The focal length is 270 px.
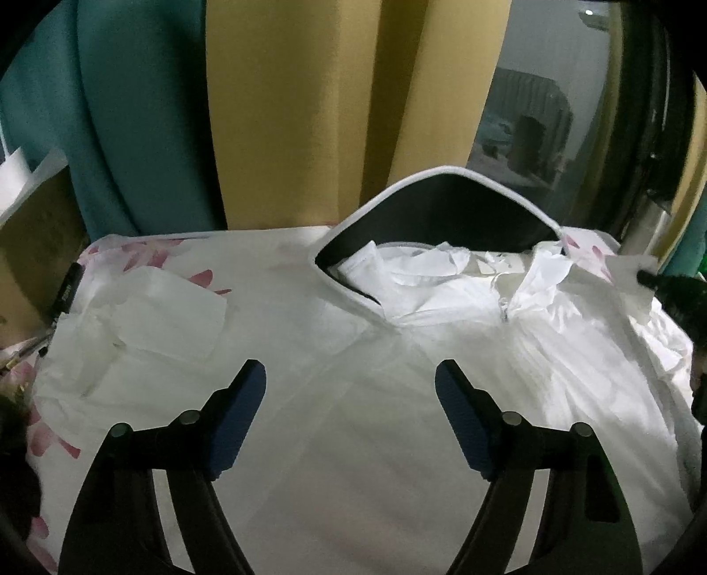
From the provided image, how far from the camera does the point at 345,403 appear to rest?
160 millimetres

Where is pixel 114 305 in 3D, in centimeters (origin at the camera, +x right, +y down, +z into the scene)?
(-22.6, 1.4, 19.0)

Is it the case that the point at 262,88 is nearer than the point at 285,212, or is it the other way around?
the point at 262,88

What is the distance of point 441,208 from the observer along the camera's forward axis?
22.6 centimetres

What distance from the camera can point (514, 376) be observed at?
179mm

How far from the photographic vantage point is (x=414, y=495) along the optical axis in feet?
0.39

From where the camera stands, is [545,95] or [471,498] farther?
[545,95]

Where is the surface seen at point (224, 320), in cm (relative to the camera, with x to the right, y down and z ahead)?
(-9.9, 2.3, 20.0)

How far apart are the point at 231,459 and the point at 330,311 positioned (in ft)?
0.50

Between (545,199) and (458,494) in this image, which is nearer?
(458,494)

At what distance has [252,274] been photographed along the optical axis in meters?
0.24

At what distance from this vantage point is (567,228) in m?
0.38

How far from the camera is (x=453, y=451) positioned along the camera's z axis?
0.450ft

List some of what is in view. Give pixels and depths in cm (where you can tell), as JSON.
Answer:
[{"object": "large white garment", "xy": [398, 441], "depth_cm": 14.3}, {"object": "cardboard box", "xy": [36, 230]}]

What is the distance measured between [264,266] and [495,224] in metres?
0.22

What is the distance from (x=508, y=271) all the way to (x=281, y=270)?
205 mm

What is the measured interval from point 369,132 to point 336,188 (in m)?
0.08

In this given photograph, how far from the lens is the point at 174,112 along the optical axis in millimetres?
170
